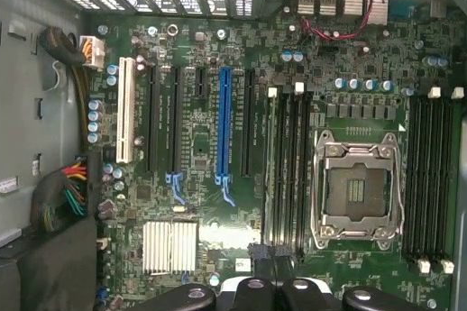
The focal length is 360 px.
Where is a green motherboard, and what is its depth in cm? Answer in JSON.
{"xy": [206, 191], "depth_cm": 30.7}
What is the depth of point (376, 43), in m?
0.307
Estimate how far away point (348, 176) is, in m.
0.306
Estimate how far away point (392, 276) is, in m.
0.313
